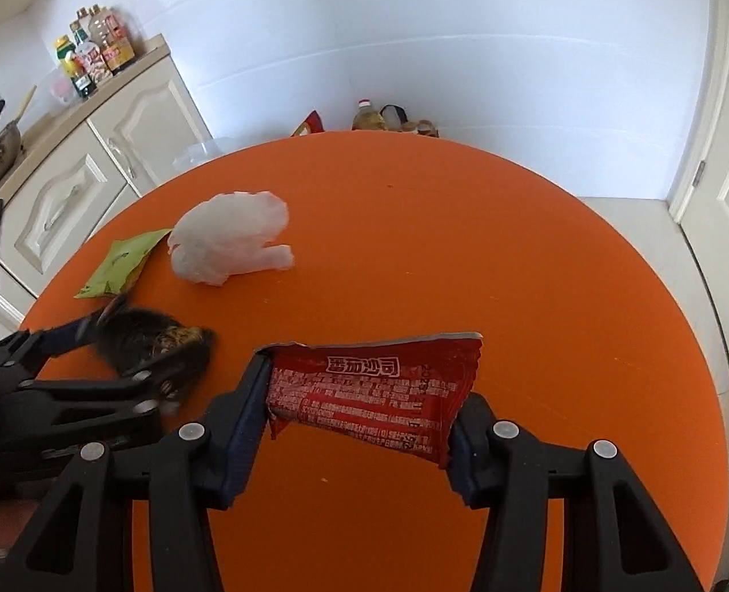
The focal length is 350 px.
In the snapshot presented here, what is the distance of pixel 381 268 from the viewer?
17.7cm

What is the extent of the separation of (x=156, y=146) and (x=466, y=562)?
1.039 metres

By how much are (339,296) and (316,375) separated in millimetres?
74

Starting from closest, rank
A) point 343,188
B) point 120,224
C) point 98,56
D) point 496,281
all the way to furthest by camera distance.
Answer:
point 496,281 → point 343,188 → point 120,224 → point 98,56

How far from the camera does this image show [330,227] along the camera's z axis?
0.201 m

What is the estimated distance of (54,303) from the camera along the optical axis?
9.06 inches

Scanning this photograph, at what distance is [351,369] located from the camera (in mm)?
100

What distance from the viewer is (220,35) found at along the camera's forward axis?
27.81 inches

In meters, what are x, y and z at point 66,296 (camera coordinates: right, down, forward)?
(-0.264, 0.006, 0.230)

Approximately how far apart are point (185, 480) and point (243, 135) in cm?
114.3

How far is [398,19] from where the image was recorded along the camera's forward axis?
661mm

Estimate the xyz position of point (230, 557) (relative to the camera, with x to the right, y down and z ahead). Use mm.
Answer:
(-53, 110, 108)

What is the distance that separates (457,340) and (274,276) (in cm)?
12.5

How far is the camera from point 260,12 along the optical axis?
2.150 ft

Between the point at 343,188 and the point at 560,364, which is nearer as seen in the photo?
the point at 560,364

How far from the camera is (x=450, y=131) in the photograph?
92.1 cm

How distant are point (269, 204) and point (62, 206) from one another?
704 millimetres

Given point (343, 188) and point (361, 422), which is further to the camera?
point (343, 188)

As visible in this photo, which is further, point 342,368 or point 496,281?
point 496,281

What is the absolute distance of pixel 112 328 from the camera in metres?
0.158

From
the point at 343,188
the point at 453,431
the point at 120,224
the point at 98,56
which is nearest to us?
the point at 453,431

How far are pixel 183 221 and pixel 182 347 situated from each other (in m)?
0.073

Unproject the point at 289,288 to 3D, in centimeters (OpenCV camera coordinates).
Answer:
(-3.9, -0.4, 18.1)
